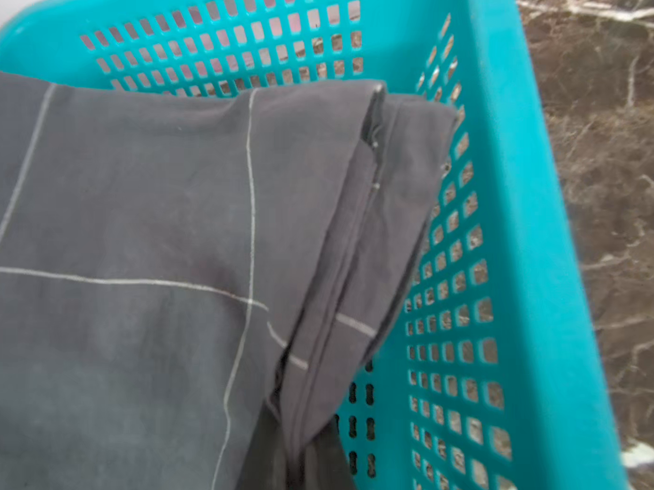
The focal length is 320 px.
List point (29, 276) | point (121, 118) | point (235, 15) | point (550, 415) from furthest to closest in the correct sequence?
point (235, 15) > point (121, 118) > point (29, 276) > point (550, 415)

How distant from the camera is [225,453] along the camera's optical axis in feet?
0.370

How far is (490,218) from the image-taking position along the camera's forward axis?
0.369 ft

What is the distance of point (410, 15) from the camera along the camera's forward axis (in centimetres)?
16.3

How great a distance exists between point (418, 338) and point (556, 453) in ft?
0.243

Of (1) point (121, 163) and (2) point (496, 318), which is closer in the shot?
(2) point (496, 318)

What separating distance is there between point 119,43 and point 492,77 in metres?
0.202

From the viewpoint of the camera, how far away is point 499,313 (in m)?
0.094

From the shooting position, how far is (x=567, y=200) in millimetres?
197

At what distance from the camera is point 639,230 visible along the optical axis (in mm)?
189

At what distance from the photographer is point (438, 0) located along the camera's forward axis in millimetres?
150

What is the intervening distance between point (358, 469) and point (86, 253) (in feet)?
0.514

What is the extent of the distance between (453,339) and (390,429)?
0.262 feet

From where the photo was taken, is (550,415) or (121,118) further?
(121,118)

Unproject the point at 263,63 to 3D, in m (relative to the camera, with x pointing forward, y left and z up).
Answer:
(0.188, 0.040, 0.104)

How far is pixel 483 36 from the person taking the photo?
0.406 feet

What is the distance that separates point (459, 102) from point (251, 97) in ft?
0.273

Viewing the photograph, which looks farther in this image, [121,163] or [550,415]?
[121,163]

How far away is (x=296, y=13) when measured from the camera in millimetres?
163

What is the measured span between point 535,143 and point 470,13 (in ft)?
0.188

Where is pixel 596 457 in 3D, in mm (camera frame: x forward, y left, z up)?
(73, -54, -40)

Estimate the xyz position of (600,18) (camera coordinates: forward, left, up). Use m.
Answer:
(0.229, -0.176, 0.139)

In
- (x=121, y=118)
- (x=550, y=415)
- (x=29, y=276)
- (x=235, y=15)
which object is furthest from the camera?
(x=235, y=15)
